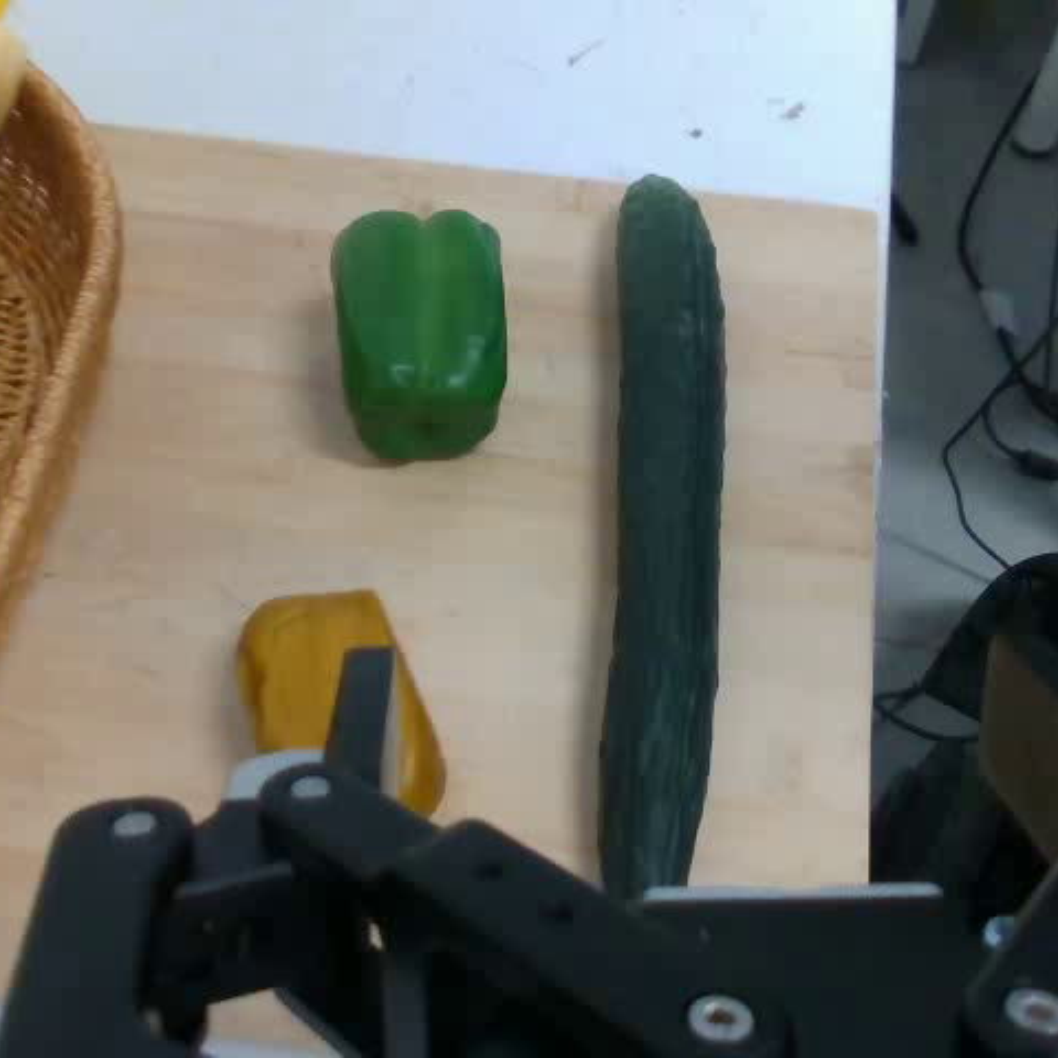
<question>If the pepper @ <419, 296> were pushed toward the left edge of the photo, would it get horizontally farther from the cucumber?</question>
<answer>yes</answer>
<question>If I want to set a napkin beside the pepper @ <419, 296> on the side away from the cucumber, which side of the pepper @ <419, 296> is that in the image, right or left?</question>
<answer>left</answer>
